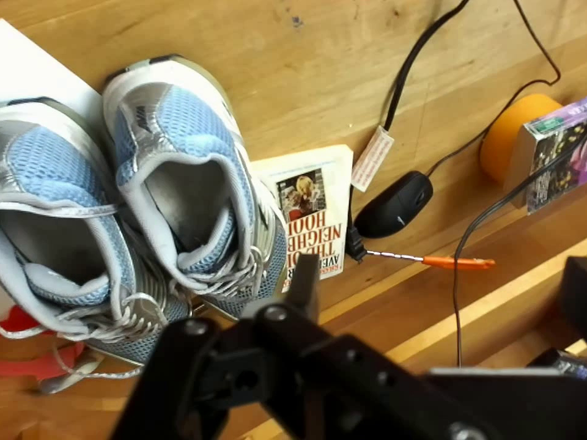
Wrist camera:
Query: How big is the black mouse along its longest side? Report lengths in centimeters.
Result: 10.4
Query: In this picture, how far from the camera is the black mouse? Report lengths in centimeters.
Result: 52.1
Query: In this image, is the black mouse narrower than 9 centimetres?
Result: yes
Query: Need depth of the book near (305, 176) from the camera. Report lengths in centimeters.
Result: 43.4
